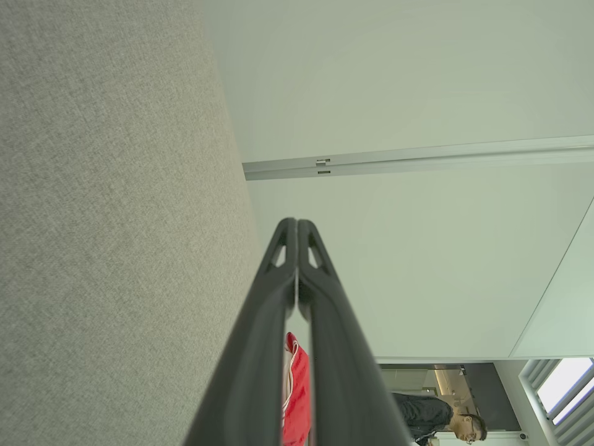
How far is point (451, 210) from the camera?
84.9 centimetres

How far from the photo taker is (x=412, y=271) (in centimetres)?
100.1

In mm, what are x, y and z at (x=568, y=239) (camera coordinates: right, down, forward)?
(775, 47, 871)

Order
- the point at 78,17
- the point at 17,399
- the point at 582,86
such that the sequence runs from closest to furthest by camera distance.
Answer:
the point at 17,399
the point at 78,17
the point at 582,86

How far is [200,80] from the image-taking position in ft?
0.955

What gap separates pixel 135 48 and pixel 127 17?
1.9 centimetres

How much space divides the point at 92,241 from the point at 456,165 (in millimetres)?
806

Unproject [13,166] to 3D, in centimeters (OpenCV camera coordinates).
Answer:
(-12.4, -2.4, 12.1)

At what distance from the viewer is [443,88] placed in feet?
2.132

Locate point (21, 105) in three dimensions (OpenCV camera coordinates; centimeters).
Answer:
(-12.3, -5.2, 12.2)

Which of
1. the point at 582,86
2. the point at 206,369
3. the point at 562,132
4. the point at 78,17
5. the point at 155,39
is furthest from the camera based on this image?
the point at 562,132

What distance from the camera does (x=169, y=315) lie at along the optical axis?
9.27 inches

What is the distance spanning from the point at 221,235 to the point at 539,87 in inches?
28.90

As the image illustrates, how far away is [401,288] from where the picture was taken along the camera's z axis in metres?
1.052

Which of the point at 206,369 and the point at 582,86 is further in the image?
the point at 582,86

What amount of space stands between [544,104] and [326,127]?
47.6 centimetres

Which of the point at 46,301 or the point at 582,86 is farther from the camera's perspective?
the point at 582,86

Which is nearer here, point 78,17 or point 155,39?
point 78,17

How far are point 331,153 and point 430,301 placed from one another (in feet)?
2.184

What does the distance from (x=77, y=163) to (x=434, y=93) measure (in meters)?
0.702

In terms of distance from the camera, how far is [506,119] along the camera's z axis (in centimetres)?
67.6

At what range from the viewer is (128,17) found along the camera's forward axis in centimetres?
18.7

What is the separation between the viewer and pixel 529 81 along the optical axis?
623 mm
